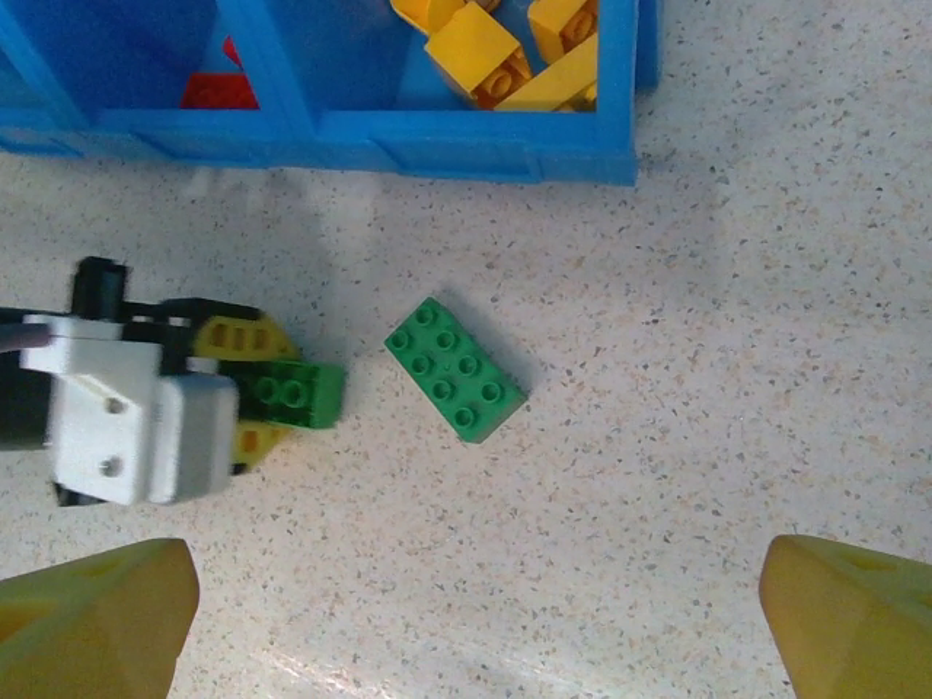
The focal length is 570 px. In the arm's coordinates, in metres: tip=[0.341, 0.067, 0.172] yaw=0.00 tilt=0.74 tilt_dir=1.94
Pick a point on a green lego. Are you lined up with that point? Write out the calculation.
Green lego: pixel (455, 372)
Spot straight below the gripper: (596, 515)
Gap right in the image ≈ -0.056 m
Gap up in the image ≈ 0.063 m
Image right, in the arm's axes = (cos(yaw), sin(yaw)) = (cos(0.00), sin(0.00)) = (1.000, 0.000)
Image up, in the arm's axes = (-sin(yaw), cos(yaw)) = (0.000, 1.000)
Move = gap right · image right + gap up · image up = -0.056 · (1.000, 0.000) + 0.063 · (0.000, 1.000) = (-0.056, 0.063) m
Target = tip + move = (0.341, 0.067) + (-0.056, 0.063) = (0.285, 0.130) m
Length of the move = √((-0.056)² + 0.063²) = 0.084 m
Lined up (within 0.02 m)? 0.084 ≥ 0.02, so no
